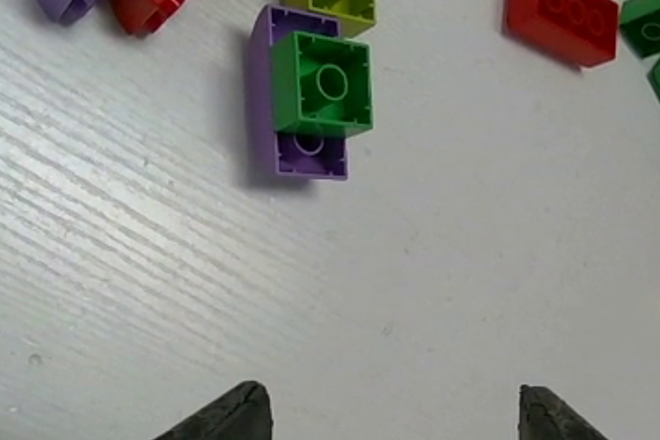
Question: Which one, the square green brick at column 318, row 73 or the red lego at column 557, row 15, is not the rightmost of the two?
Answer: The square green brick.

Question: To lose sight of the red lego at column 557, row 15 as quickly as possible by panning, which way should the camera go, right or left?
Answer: Left.

